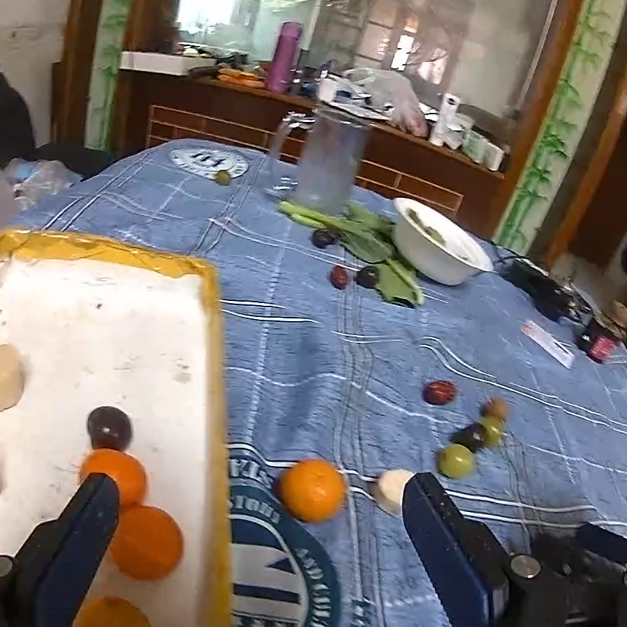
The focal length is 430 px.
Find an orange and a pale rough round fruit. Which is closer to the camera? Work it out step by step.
Orange: pixel (312, 488), depth ≈ 22.1 cm
Pale rough round fruit: pixel (389, 484), depth ≈ 24.7 cm
Comparison: 22.1 < 24.7
Closer: orange
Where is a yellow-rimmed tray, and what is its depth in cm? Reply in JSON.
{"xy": [107, 321], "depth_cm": 31.3}
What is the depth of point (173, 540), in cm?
18.0
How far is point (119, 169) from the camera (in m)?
0.537
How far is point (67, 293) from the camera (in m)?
0.322
